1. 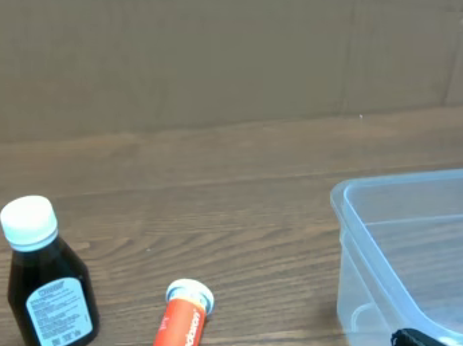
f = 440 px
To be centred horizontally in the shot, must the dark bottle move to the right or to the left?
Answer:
Right
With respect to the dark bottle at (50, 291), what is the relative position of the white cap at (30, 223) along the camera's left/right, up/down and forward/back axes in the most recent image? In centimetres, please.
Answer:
Left 0.7 cm / up 4.3 cm / back 1.5 cm
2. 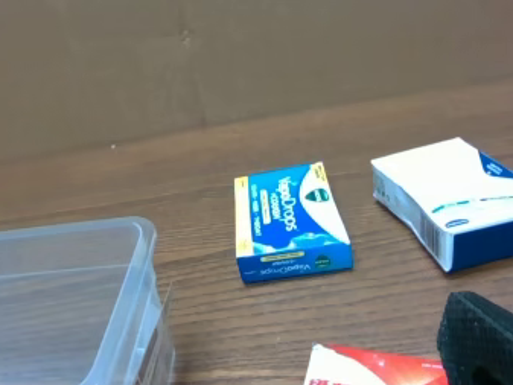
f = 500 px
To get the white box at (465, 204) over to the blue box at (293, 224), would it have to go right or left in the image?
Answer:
Left
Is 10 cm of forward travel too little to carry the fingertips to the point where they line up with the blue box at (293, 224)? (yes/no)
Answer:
Yes
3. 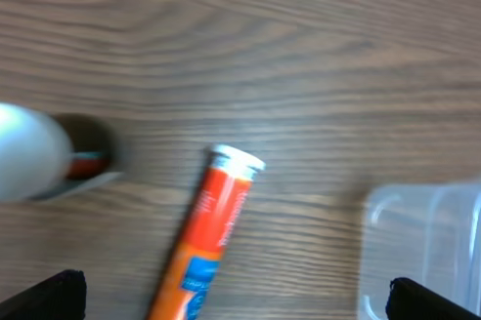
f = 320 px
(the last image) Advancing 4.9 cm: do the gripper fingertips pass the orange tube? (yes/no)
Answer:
No
